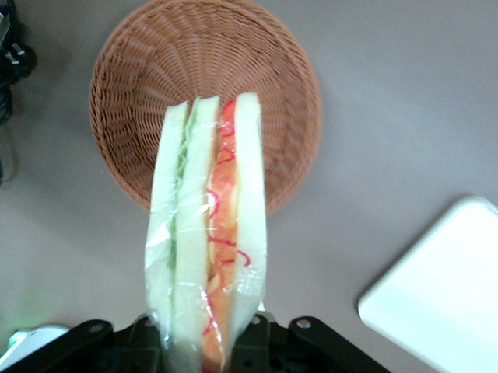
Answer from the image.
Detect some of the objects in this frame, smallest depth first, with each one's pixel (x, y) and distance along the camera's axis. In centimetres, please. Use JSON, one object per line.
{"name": "brown wicker basket", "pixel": [166, 53], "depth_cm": 39.3}
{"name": "white plastic device", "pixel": [439, 303], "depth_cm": 49.4}

